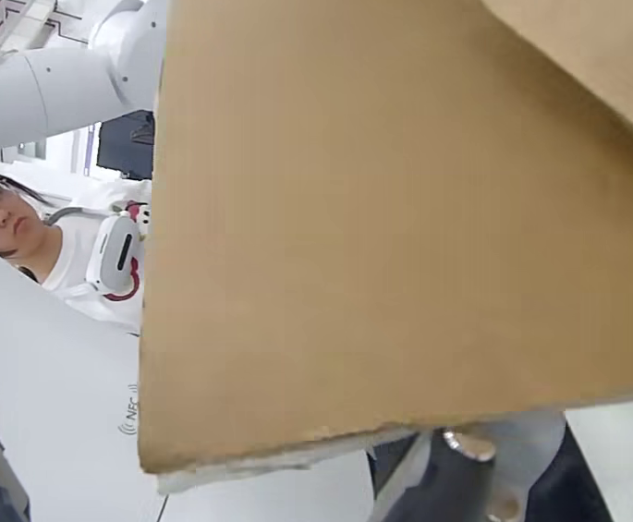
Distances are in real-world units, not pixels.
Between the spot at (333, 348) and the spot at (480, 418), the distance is 0.028m.
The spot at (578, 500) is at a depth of 0.266m.
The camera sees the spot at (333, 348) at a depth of 0.090m.
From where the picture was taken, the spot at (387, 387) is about 0.085m away.
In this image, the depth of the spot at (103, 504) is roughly 0.242m.
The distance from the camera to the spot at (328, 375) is 0.087m.
